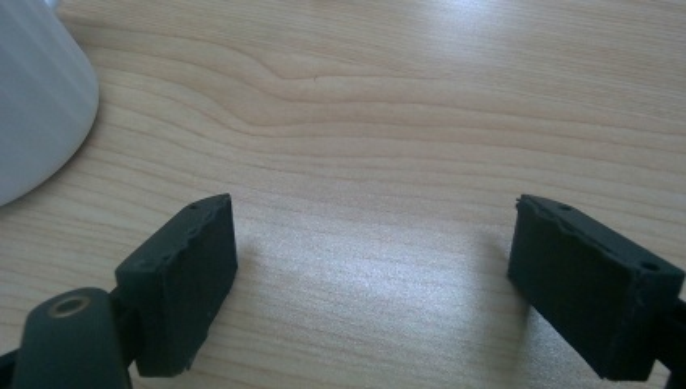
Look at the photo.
Q: How far away from the viewer does point (596,125) sit? Measure in cm. Roughly is fine.
A: It's 13 cm away.
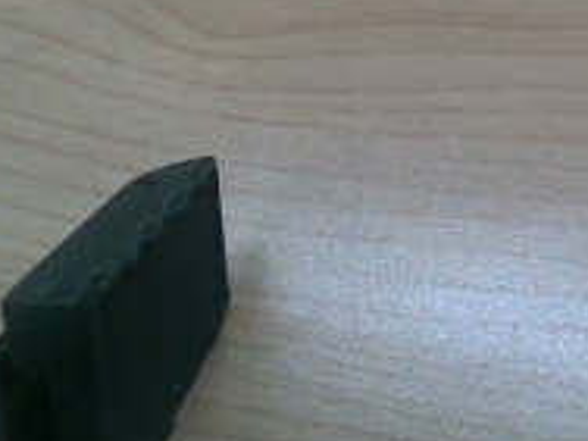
Q: How far away from the viewer does point (533,104) sit? Measure in cm. Roughly is fine.
A: It's 11 cm away.
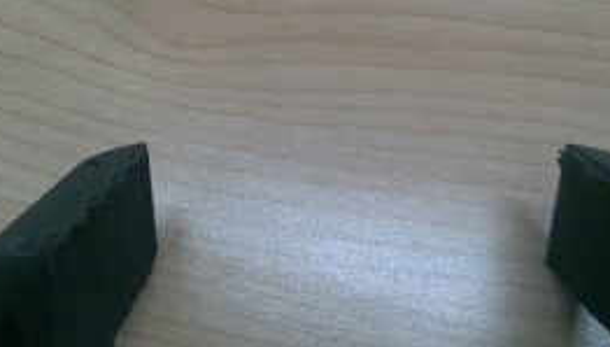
Q: How far away from the viewer does point (308,196) sit? Measure in cm. Roughly is fine.
A: It's 11 cm away.
